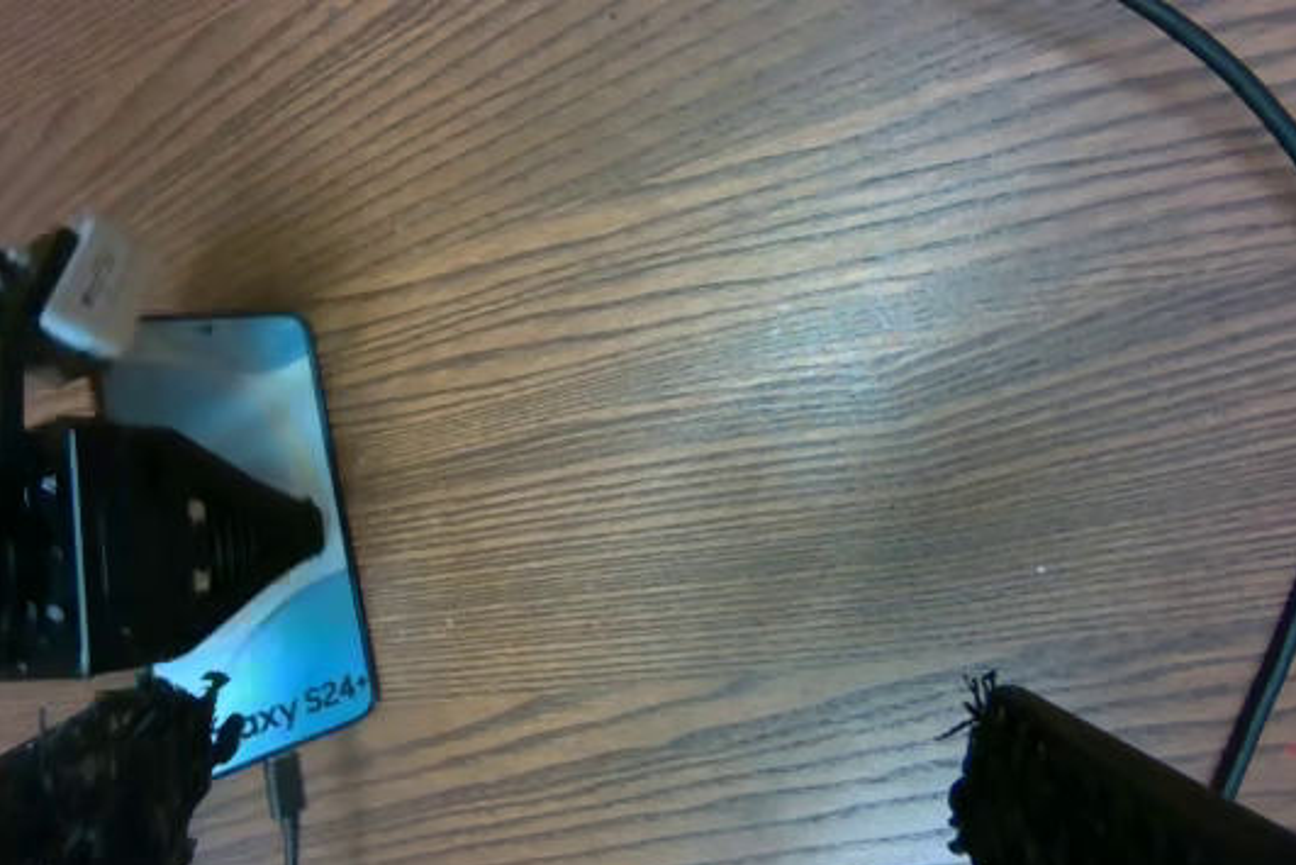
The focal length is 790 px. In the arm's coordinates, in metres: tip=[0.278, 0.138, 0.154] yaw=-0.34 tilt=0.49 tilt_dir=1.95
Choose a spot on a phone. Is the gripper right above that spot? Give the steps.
Phone: at (215, 376)
Spot straight below the gripper: (768, 513)
Offset right in the image ≈ -0.192 m
Offset up in the image ≈ 0.041 m
Image right, in the arm's axes = (cos(yaw), sin(yaw)) = (cos(-0.34), sin(-0.34)) = (0.943, -0.333)
Image up, in the arm's axes = (-sin(yaw), cos(yaw)) = (0.333, 0.943)
Move = offset right · image right + offset up · image up = -0.192 · (0.943, -0.333) + 0.041 · (0.333, 0.943) = (-0.167, 0.103) m
New position = tip + move = (0.278, 0.138) + (-0.167, 0.103) = (0.111, 0.241) m
Length of the move = √((-0.167)² + 0.103²) = 0.196 m
Lined up (within 0.02 m)? 0.196 ≥ 0.02, so no
